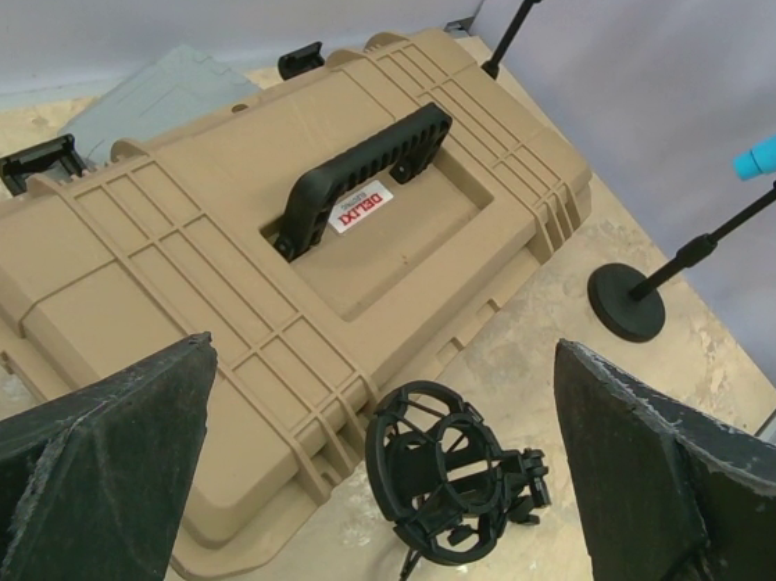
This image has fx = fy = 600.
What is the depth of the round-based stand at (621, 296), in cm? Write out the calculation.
Physical span ≈ 10.9 cm
Edges: (598, 268), (653, 337)
Span in pixels = √((653 - 598)² + (337 - 268)²) = 88 px
Distance from the camera = focal length × physical span / span in pixels = 600 × 10.9 / 88 = 74.3 cm
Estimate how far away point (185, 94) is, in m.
0.62
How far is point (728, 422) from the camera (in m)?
0.73
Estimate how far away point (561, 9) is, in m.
0.89
